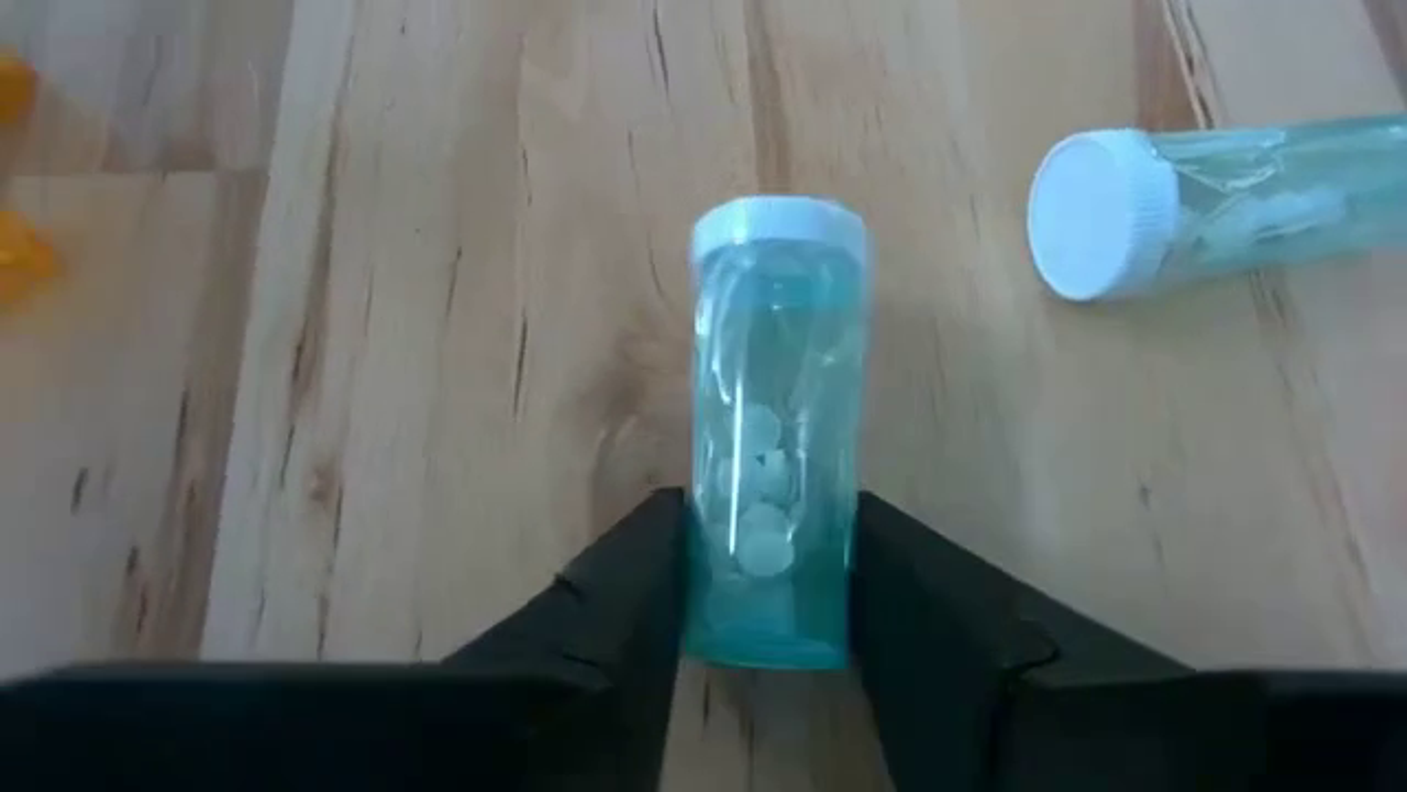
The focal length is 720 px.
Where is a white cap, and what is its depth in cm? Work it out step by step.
Location: (1102, 212)
Opposite edges: (1103, 130), (1103, 298)
Span in pixels = 298 - 130 = 168 px
Real span ≈ 2.6 cm
Depth = focal length × real span / span in pixels = 720 × 2.6 / 168 = 11.1 cm
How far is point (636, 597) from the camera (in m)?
0.070
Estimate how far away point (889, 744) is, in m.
0.085
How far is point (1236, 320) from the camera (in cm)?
12.8
